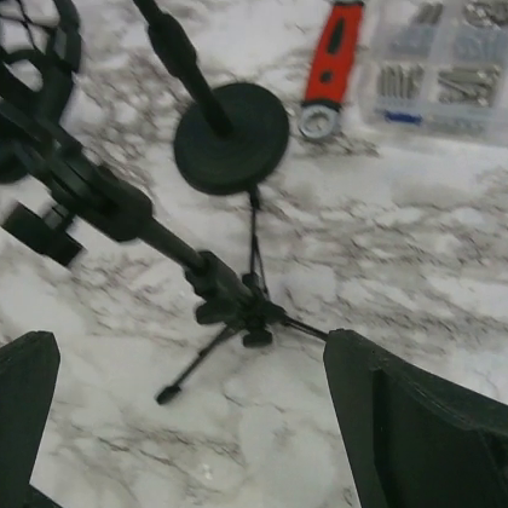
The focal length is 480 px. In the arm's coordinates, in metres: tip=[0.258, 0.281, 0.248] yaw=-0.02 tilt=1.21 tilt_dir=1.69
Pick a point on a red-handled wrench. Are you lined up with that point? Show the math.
Red-handled wrench: pixel (318, 120)
Spot straight below the gripper: (309, 394)
Gap right in the image ≈ 0.026 m
Gap up in the image ≈ 0.229 m
Image right, in the arm's axes = (cos(yaw), sin(yaw)) = (cos(-0.02), sin(-0.02)) = (1.000, -0.020)
Image up, in the arm's axes = (-sin(yaw), cos(yaw)) = (0.020, 1.000)
Move = gap right × image right + gap up × image up = 0.026 × (1.000, -0.020) + 0.229 × (0.020, 1.000) = (0.031, 0.228) m
Target = tip + move = (0.258, 0.281) + (0.031, 0.228) = (0.289, 0.509) m
Distance to move = √(0.031² + 0.228²) = 0.230 m
Lined up (within 0.02 m)? 0.230 ≥ 0.02, so no
